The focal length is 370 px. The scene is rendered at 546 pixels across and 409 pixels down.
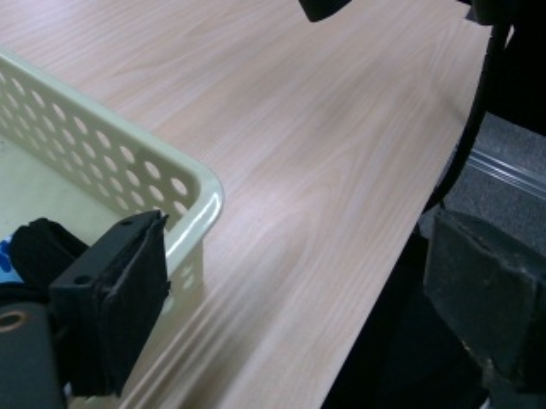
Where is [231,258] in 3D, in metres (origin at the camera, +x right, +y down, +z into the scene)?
(-0.024, 0.031, 0.214)

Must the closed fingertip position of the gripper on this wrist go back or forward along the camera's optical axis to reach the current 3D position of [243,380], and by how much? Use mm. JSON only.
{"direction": "forward", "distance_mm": 64}

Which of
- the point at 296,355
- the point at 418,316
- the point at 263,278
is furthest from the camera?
the point at 418,316

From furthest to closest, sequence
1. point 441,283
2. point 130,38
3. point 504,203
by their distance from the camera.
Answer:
point 504,203, point 130,38, point 441,283

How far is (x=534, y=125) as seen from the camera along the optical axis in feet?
3.785

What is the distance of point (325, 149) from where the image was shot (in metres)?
0.275

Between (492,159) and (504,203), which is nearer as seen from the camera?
(504,203)

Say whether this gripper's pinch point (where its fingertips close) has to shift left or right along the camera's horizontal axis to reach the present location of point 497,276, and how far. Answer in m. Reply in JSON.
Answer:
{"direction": "right", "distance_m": 0.036}

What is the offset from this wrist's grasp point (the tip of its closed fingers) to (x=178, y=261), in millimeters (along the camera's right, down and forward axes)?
(-40, 12, 7)

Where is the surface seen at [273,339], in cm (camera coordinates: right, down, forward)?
(0.0, 7.0, 19.0)

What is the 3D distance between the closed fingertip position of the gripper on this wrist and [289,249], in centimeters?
11.1

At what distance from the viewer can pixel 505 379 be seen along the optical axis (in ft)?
0.237

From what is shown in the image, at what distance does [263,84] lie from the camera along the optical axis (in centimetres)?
31.3

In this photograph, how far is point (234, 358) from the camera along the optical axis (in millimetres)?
182

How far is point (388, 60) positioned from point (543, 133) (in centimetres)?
108.6

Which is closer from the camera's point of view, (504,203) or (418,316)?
(418,316)

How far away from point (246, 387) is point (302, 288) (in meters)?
0.059

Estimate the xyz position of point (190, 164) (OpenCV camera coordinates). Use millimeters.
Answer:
(-32, -16, 144)

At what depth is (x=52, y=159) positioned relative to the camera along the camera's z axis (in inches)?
8.68

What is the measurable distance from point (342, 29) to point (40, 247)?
344 millimetres

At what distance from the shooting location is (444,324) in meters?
0.308

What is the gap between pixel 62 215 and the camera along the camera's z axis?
215 mm

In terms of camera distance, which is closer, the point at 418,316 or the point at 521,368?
the point at 521,368

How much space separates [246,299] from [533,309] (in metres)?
0.151

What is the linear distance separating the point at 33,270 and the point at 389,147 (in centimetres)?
24.3

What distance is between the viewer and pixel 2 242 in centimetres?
17.2

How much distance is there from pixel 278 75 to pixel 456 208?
968mm
